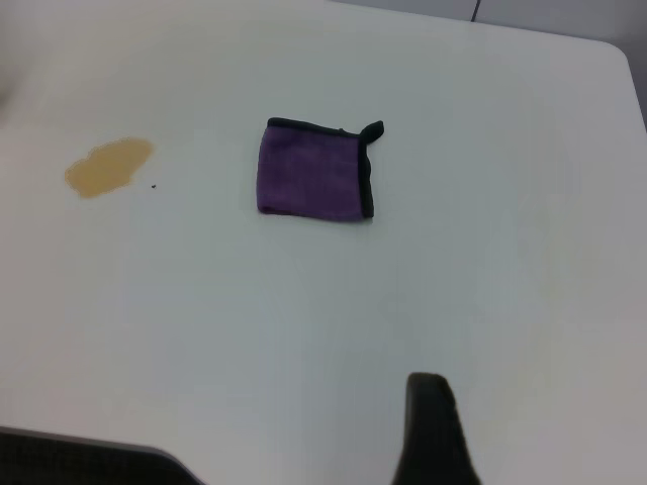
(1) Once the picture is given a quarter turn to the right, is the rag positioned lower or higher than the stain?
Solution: Lower
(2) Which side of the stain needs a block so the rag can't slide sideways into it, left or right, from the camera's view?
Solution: Right
